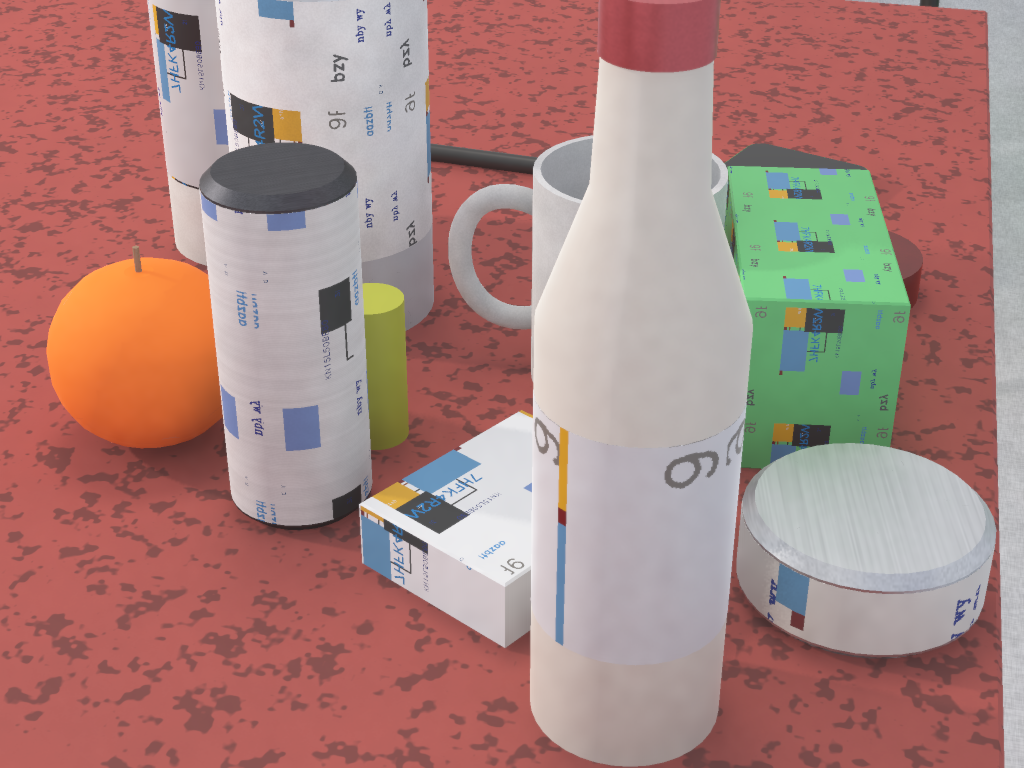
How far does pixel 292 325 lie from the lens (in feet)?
1.78

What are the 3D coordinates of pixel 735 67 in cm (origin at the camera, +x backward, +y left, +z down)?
(-102.1, -14.2, -20.1)

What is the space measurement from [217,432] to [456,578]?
15.7 centimetres

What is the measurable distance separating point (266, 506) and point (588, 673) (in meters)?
0.16

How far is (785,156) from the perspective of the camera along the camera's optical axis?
875 mm

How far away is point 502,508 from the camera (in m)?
0.56

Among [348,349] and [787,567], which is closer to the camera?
[787,567]

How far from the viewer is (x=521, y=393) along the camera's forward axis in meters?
0.68

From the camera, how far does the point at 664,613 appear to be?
0.46m

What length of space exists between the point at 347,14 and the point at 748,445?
0.23m

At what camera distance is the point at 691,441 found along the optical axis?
0.43 m

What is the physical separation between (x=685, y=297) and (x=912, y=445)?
25.9 centimetres

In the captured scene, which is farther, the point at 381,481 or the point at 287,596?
the point at 381,481

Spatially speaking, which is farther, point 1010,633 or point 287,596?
point 1010,633

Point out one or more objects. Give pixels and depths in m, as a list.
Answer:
- can (865,550): 0.523 m

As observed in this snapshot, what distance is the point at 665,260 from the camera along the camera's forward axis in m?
0.41

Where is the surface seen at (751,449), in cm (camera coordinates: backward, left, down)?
(-62.2, -9.3, 2.5)

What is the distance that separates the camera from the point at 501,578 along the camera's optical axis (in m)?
0.52
